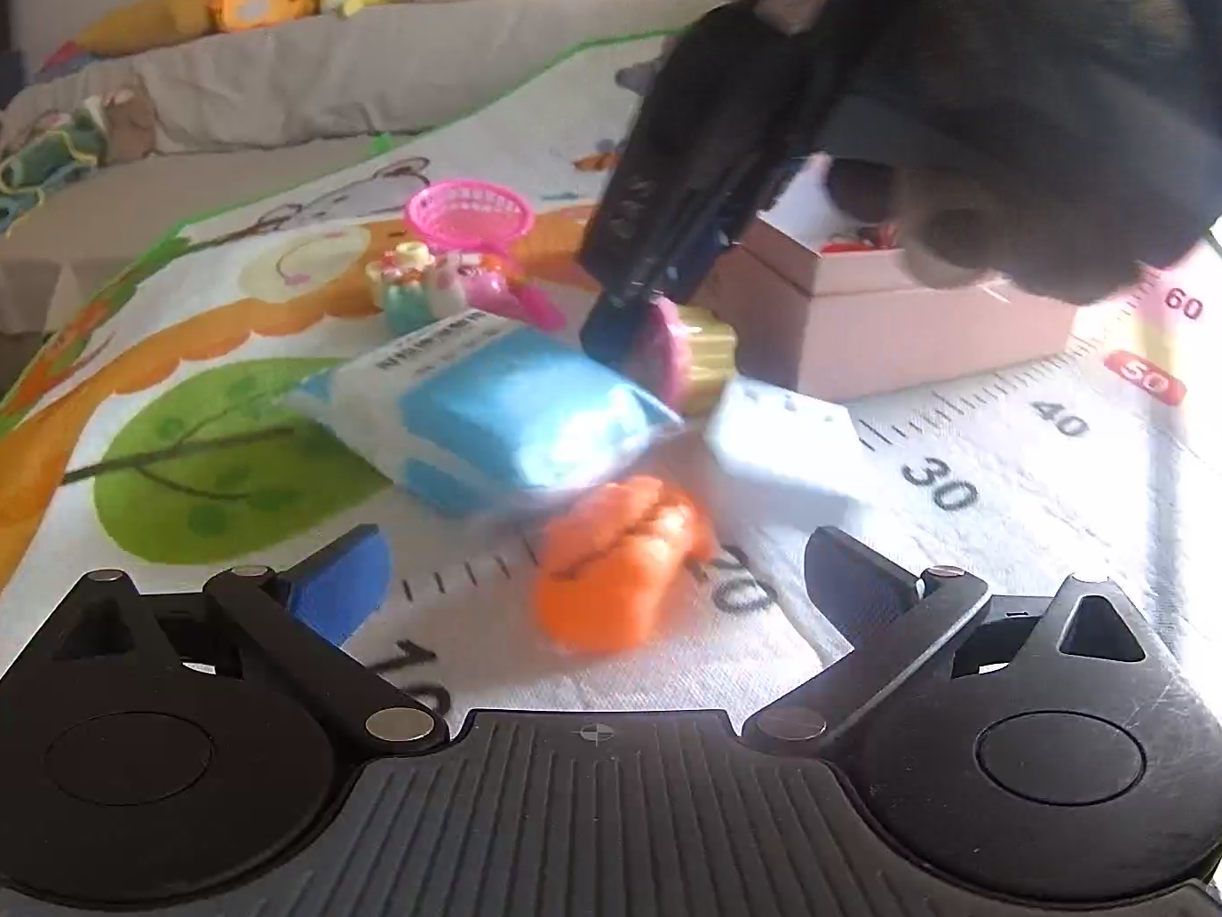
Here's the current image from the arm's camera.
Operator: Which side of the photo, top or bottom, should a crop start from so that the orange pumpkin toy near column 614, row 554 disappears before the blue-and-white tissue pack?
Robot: Bottom.
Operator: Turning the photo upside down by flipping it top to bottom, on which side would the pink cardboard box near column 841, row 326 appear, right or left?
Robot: Right.
